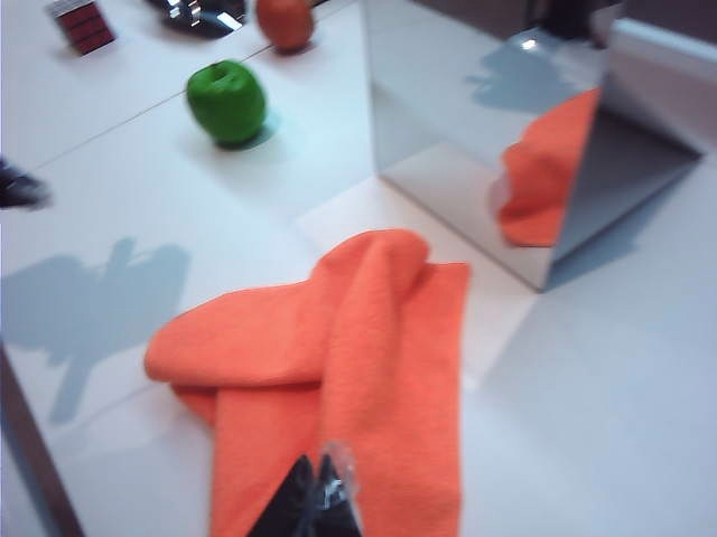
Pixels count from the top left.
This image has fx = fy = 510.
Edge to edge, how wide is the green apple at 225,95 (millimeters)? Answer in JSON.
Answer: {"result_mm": 70}
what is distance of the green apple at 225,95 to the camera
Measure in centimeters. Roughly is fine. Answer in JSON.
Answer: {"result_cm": 49}
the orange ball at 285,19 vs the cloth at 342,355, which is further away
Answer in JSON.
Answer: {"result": "orange ball"}
